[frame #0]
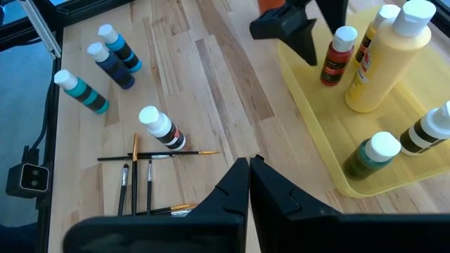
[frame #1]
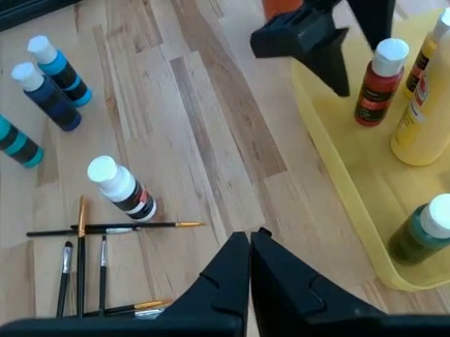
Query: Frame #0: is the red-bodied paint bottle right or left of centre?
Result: Right.
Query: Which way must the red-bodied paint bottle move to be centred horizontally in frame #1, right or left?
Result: Left.
